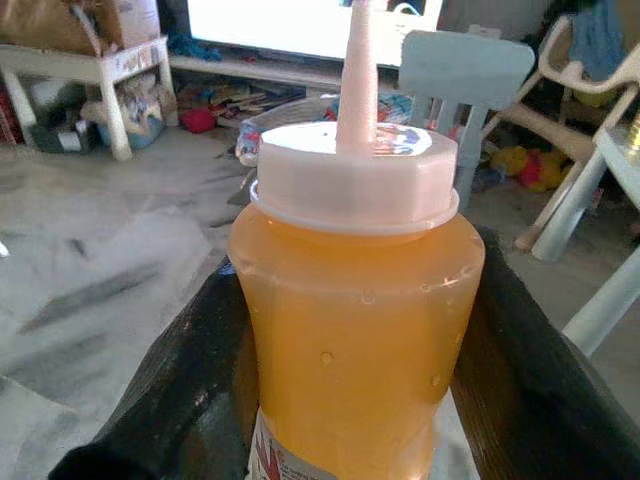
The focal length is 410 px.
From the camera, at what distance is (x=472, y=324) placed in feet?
0.237

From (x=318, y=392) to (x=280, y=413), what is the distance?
1.3cm

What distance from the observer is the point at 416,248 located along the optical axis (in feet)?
0.213

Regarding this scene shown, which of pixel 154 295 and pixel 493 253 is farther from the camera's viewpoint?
pixel 154 295

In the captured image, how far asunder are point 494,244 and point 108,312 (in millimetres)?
1112

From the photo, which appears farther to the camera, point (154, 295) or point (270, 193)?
point (154, 295)

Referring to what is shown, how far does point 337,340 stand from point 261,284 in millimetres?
15

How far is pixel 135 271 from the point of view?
1.133 meters

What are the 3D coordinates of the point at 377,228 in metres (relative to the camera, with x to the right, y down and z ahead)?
(0.008, -0.001, 0.061)

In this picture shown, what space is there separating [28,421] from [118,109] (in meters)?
1.136

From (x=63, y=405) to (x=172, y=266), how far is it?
43.1 centimetres

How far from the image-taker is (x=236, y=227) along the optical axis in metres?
0.072

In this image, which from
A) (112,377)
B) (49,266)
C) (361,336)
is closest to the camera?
(361,336)

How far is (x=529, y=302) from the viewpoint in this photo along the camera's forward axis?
0.064 meters

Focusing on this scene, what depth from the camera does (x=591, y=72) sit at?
1300mm

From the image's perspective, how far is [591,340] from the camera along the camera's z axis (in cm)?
93.4

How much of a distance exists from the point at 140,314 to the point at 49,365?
0.212m

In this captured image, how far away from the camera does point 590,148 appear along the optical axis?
1.254 m

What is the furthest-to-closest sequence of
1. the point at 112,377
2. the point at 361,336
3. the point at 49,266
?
1. the point at 49,266
2. the point at 112,377
3. the point at 361,336

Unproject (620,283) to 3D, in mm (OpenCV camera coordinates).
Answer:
(635, 102, 858)

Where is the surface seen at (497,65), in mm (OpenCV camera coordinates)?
(481, -462, 1100)

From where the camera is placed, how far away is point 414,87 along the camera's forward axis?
1209 millimetres

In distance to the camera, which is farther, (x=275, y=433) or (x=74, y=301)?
(x=74, y=301)
